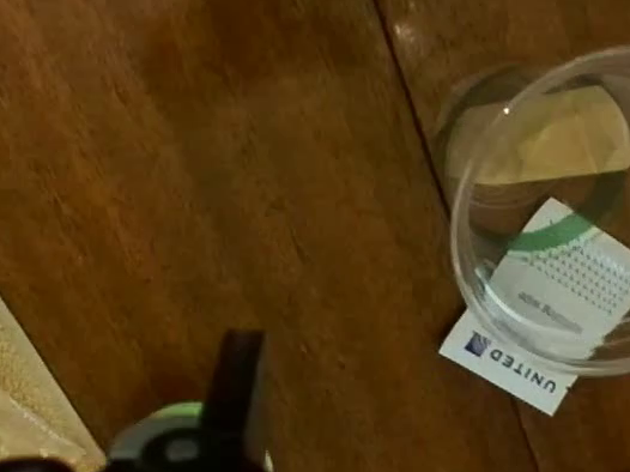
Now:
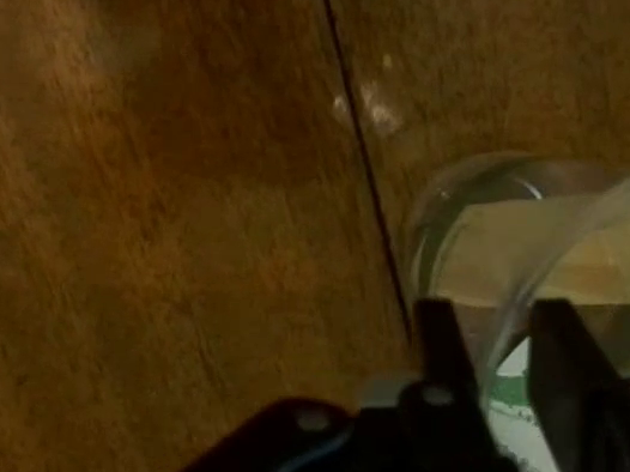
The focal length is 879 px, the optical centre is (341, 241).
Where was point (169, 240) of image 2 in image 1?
[262, 154]
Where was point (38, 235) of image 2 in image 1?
[169, 159]
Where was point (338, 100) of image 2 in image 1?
[377, 36]
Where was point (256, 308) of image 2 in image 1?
[331, 201]
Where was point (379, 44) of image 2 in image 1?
out of view
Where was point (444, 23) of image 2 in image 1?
out of view
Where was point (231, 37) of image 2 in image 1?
out of view
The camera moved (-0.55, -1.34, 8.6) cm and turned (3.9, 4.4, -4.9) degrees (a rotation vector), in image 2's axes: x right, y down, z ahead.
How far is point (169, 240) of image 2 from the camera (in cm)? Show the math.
Same point in image 1: (262, 154)
Lens distortion: small
Corrected for the turn = (262, 154) rotated by (-3.9, -4.4, 4.9) degrees = (199, 204)
Parallax in y = 204 - 240 = -36 px
Pixels from centre = 204 - 241 = -37 px
Depth = (focal length · move down - pixels from centre · move ahead) / parallax = (879 · (-1.34) - (-37) · 8.6) / (-36) = (-1177.86 - (-318.2)) / (-36) = -859.66 / (-36) = 23.9 cm
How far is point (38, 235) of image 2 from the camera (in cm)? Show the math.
Same point in image 1: (169, 159)
Lens distortion: small
Corrected for the turn = (169, 159) rotated by (-3.9, -4.4, 4.9) degrees = (104, 201)
Parallax in x = 104 - 38 = 66 px
Pixels from centre = 104 - 341 = -237 px
Depth = (focal length · move right - pixels from centre · move ahead) / parallax = (879 · (-0.55) - (-237) · 8.6) / 66 = (-483.45 - (-2038.2)) / 66 = 1554.75 / 66 = 23.6 cm
